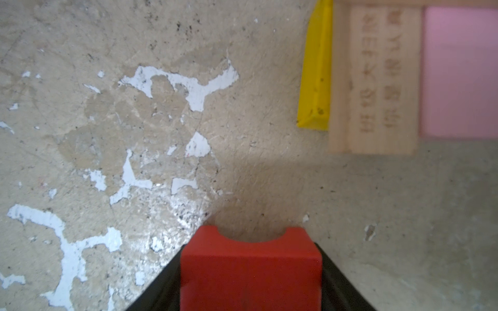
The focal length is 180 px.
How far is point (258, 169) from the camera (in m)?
0.103
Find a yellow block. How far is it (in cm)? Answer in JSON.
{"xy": [320, 43], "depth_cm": 7.4}
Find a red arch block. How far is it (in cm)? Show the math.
Pixel: (236, 275)
Opposite edges: (180, 268), (321, 268)
Apparent span = 321 − 180 = 141 px
True span ≈ 5.8 cm
Distance = focal length × true span / apparent span = 180 × 5.8 / 141 = 7.4 cm
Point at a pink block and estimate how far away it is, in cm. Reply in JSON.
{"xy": [455, 80], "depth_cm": 5.7}
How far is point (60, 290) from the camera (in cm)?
10.6
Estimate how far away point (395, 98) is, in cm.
5.8
